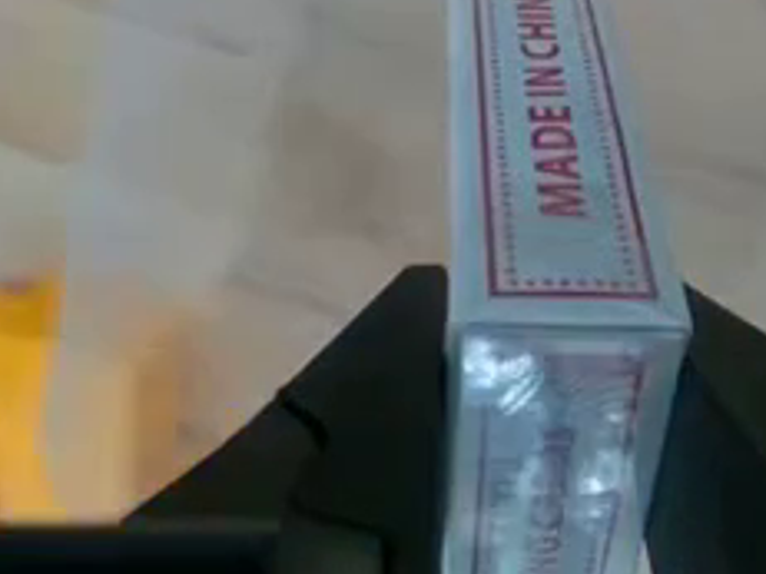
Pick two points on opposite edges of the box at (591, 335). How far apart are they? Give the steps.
Real size ≈ 1.8 cm
Edge pixels: (450, 332), (686, 337)
Size in the image = √((686 − 450)² + (337 − 332)²) = 236 px
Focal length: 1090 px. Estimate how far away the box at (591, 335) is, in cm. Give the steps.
Depth = focal length × real size ÷ size in the image = 1090 × 1.8 ÷ 236 = 8.3 cm
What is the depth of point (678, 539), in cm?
8.5
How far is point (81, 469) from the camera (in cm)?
27.8
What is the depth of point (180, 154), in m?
0.28
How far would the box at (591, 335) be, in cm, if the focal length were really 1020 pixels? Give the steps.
Depth = focal length × real size ÷ size in the image = 1020 × 1.8 ÷ 236 = 7.8 cm
